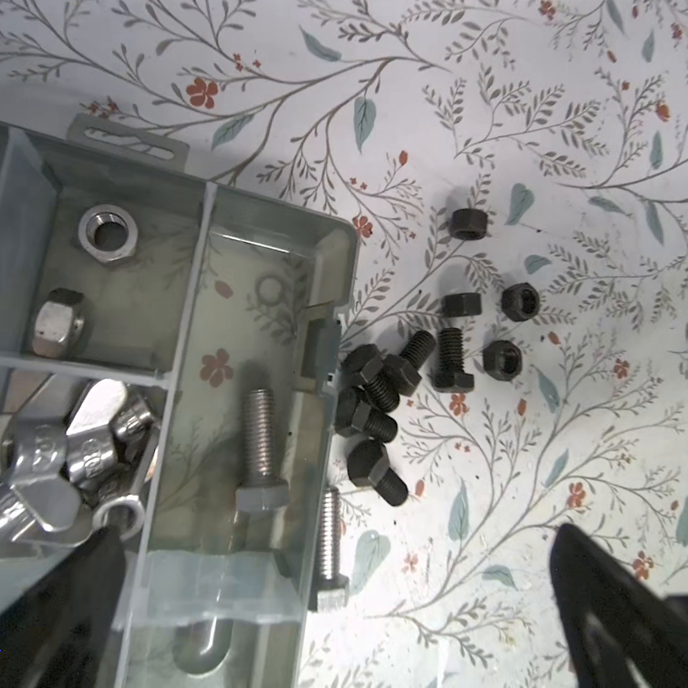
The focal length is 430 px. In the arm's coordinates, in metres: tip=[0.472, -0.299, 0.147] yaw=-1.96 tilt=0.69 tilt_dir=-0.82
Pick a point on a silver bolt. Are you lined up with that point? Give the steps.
Silver bolt: pixel (265, 491)
Where the gripper would land if it went straight down: (252, 460)
Offset right in the picture ≈ 0.005 m
Offset up in the picture ≈ -0.011 m
Picture right, in the arm's axes = (cos(yaw), sin(yaw)) = (cos(-1.96), sin(-1.96)) = (-0.379, -0.925)
Picture up, in the arm's axes = (-sin(yaw), cos(yaw)) = (0.925, -0.379)
Move = offset right × picture right + offset up × picture up = 0.005 × (-0.379, -0.925) + (-0.011) × (0.925, -0.379) = (-0.012, 0.000) m
Target = tip + move = (0.472, -0.299) + (-0.012, 0.000) = (0.460, -0.299) m
Length of the move = √((-0.012)² + 0.000²) = 0.012 m
Lined up (within 0.02 m)? 0.012 < 0.02, so yes
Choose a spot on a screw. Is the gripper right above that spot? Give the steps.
Screw: pixel (329, 590)
Where the gripper would land if it went straight down: (252, 460)
Offset right in the picture ≈ 0.038 m
Offset up in the picture ≈ -0.058 m
Picture right, in the arm's axes = (cos(yaw), sin(yaw)) = (cos(-1.96), sin(-1.96)) = (-0.379, -0.925)
Picture up, in the arm's axes = (-sin(yaw), cos(yaw)) = (0.925, -0.379)
Move = offset right × picture right + offset up × picture up = 0.038 × (-0.379, -0.925) + (-0.058) × (0.925, -0.379) = (-0.068, -0.013) m
Target = tip + move = (0.472, -0.299) + (-0.068, -0.013) = (0.404, -0.312) m
Length of the move = √((-0.068)² + (-0.013)²) = 0.069 m
Lined up (within 0.02 m)? 0.069 ≥ 0.02, so no
